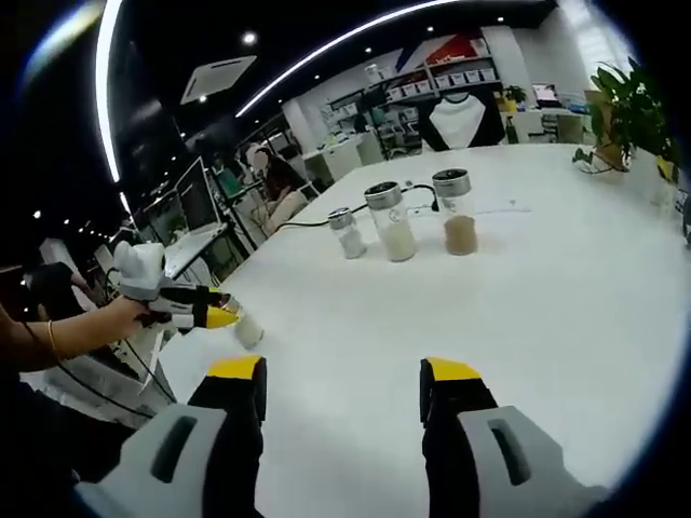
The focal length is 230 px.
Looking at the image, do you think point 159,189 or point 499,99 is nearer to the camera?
point 499,99

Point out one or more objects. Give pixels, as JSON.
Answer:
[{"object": "potted plant", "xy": [626, 108]}]

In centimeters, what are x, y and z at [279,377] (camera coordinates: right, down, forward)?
(-8.4, 15.7, 26.3)

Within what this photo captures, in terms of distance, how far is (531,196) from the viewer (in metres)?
0.351

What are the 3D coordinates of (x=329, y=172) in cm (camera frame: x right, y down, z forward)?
(-19.8, -133.4, 333.0)

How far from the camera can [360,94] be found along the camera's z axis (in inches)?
117.56

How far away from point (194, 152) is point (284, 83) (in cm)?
447.0

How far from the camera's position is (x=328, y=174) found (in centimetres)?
350.1

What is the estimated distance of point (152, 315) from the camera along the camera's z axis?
21.9 centimetres

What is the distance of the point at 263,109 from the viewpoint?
480.3 cm

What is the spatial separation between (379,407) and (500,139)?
104.2cm

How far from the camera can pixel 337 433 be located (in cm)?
17.7

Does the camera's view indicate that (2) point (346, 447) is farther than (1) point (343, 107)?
No

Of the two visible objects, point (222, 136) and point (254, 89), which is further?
point (254, 89)

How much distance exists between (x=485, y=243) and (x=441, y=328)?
0.175 meters

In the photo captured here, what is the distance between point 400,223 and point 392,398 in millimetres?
242

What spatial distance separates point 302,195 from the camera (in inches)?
86.38

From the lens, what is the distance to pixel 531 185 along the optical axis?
38.4 centimetres
